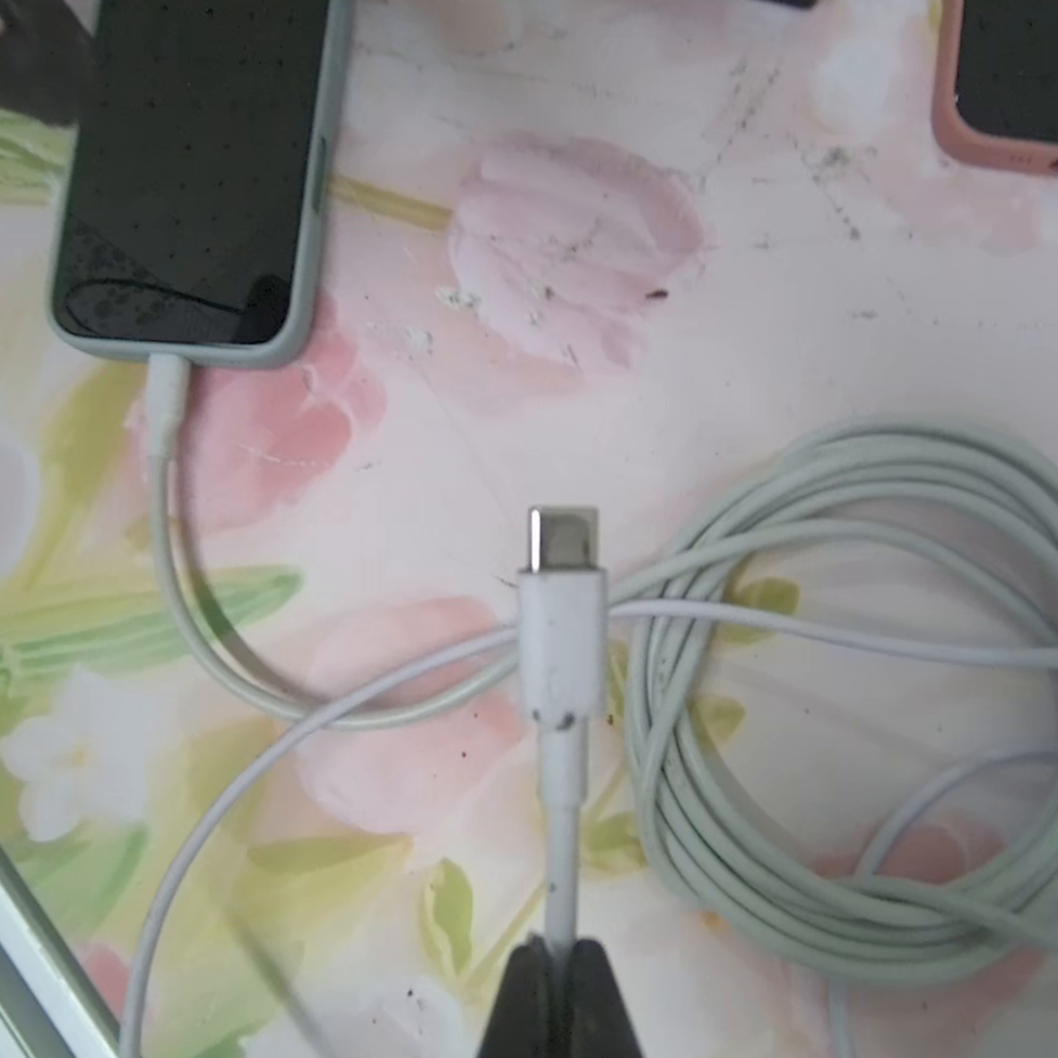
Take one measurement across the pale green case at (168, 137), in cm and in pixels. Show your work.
Real size ≈ 7.6 cm
Edges: (77, 126), (332, 159)
Apparent size = √((332 − 77)² + (159 − 126)²) = 257 px
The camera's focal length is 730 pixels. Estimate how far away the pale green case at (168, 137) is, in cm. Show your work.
Depth = focal length × real size / apparent size = 730 × 7.6 / 257 = 21.6 cm
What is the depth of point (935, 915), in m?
0.172
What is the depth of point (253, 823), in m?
0.195
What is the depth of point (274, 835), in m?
0.194
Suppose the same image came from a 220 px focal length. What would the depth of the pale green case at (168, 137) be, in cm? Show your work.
Depth = focal length × real size / apparent size = 220 × 7.6 / 257 = 6.5 cm
